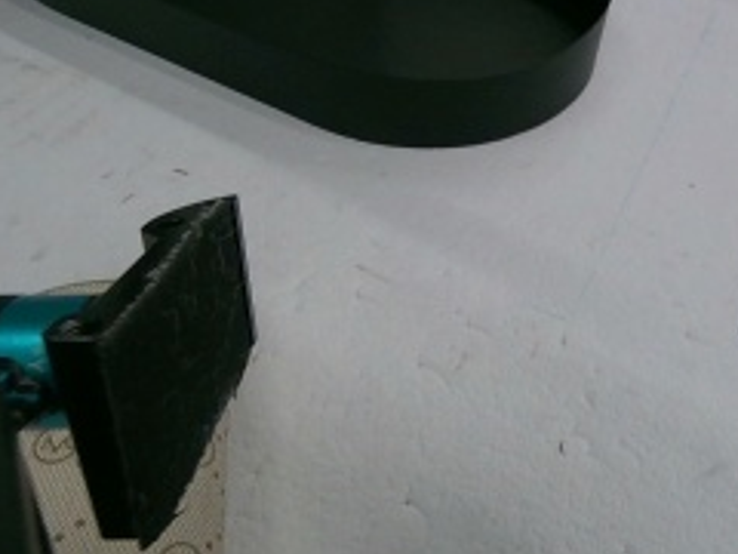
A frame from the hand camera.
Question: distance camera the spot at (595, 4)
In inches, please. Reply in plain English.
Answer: I'd say 10.9 inches.

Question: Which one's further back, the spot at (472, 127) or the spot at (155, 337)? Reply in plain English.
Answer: The spot at (472, 127) is farther.

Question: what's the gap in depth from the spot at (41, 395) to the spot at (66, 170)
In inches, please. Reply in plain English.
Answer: Close to 6.4 inches.

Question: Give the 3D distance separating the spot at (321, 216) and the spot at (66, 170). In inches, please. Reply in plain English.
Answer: About 3.6 inches.

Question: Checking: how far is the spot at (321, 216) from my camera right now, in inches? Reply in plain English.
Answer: Close to 8.9 inches.

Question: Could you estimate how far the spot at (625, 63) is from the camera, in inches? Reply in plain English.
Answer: It's 10.9 inches away.

